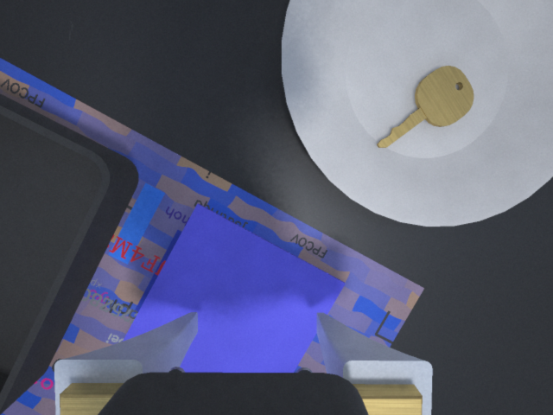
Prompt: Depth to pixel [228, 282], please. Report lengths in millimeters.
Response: 163 mm.

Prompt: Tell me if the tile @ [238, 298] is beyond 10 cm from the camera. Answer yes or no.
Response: yes

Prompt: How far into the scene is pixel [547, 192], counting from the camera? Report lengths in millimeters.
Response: I'd say 173 mm.

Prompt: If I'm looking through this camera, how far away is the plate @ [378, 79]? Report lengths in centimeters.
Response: 15.7 cm.

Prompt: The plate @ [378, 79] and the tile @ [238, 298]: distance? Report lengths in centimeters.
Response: It's about 13.5 cm.

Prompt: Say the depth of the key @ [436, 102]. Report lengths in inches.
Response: About 6.1 in.

